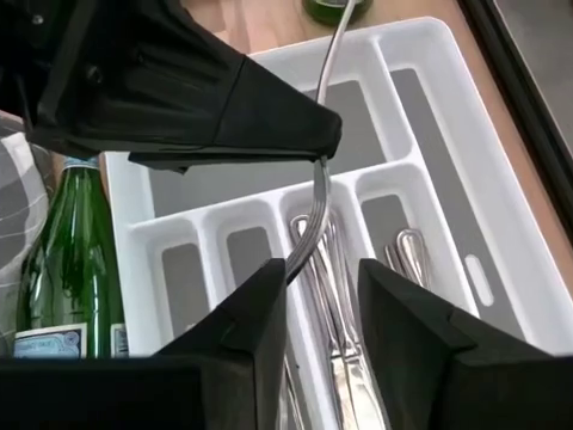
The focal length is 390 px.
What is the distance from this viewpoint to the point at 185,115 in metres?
0.113

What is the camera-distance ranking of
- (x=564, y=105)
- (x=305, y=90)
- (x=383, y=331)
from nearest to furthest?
(x=383, y=331) → (x=305, y=90) → (x=564, y=105)

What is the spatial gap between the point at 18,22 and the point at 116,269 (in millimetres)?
218

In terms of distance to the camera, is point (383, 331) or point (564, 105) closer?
point (383, 331)

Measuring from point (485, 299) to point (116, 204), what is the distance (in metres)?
0.302

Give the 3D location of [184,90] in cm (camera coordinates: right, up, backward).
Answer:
(-3.0, 3.7, -11.5)

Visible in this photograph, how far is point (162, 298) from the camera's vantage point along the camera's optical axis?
0.318 m

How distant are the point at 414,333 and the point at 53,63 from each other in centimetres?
10.4

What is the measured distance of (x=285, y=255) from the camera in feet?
0.965

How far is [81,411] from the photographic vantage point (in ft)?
0.113

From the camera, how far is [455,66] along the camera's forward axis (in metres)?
0.328

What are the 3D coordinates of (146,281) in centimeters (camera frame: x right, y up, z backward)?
(-11.2, -5.3, -30.6)

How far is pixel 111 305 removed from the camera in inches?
10.70

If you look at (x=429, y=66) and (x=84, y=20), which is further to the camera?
(x=429, y=66)

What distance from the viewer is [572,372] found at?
0.124 ft

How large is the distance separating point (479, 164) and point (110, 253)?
0.304 metres

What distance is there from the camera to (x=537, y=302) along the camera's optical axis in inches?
11.46
